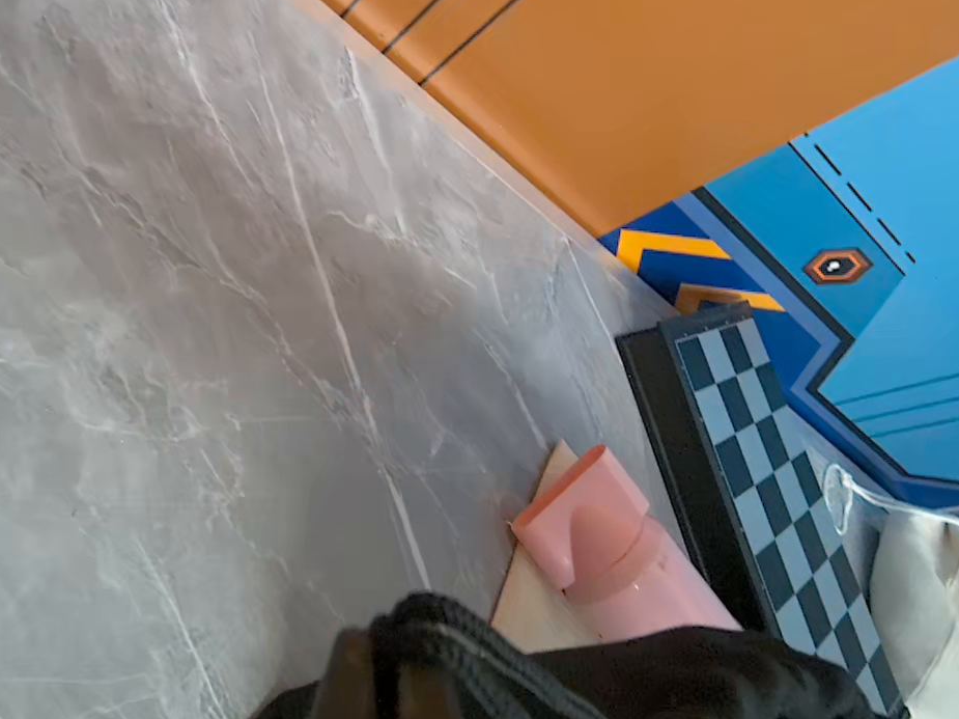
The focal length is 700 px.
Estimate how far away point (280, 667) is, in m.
0.291
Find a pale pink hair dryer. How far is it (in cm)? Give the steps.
Pixel: (600, 547)
Edge pixels: (575, 607), (670, 535)
Apparent size = sqrt((670 - 575)**2 + (607 - 535)**2) = 119 px
Actual size ~ 6.2 cm
Depth = focal length * actual size / apparent size = 700 * 6.2 / 119 = 36.5 cm
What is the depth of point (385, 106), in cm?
45.2
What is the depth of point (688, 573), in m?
0.373
